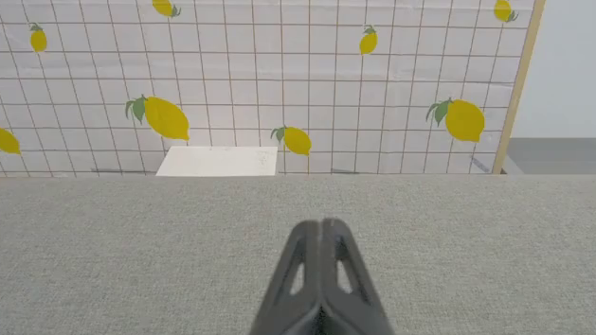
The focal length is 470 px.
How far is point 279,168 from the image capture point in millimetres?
971

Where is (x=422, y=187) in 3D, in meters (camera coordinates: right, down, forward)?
(0.111, 0.018, 0.416)

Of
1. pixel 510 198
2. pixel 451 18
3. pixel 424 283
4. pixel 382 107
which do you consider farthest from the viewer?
pixel 382 107

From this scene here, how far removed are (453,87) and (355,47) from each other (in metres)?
0.205

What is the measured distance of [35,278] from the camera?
31.7 centimetres

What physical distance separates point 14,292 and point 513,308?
1.067 ft

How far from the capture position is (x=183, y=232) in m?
0.358

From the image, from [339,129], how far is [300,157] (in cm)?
10.1

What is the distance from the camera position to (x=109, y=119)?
935mm

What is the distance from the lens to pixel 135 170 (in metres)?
0.996

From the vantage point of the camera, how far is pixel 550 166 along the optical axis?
1186 mm

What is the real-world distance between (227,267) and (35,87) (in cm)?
77.2

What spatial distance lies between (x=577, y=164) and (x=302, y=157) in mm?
738

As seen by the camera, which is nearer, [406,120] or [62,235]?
[62,235]

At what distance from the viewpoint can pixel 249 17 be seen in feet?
2.748

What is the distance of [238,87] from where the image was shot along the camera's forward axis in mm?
902

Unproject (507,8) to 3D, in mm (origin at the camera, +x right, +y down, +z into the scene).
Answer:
(366, -280, 828)

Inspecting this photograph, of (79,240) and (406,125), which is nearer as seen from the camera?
(79,240)

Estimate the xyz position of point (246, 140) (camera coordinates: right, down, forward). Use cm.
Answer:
(-10.6, -5.6, 95.8)

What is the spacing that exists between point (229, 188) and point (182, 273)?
12.1 centimetres

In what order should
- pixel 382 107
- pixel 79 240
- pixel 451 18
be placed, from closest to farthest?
1. pixel 79 240
2. pixel 451 18
3. pixel 382 107

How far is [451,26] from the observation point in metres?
0.843

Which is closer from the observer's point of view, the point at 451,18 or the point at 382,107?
the point at 451,18
